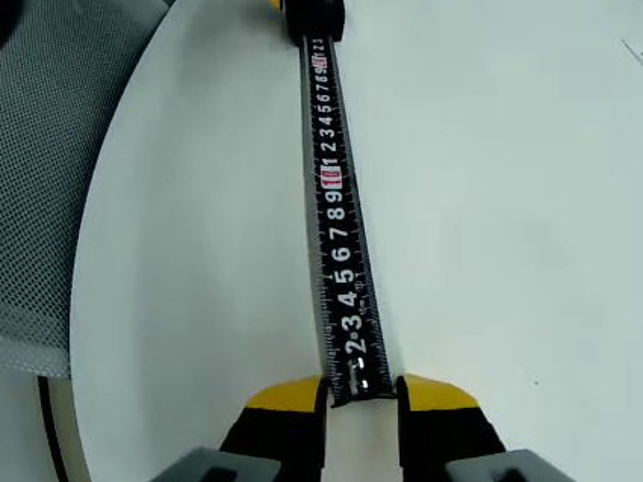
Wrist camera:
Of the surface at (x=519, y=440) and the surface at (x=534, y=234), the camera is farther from the surface at (x=534, y=234).
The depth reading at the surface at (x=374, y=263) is 14.5 centimetres.
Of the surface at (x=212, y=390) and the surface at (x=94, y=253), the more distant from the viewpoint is the surface at (x=94, y=253).
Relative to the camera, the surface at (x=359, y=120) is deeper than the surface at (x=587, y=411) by 7.8 centimetres.
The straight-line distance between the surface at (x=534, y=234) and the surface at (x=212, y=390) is 17.7 centimetres.
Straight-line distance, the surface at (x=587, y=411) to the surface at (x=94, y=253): 29.6 centimetres.
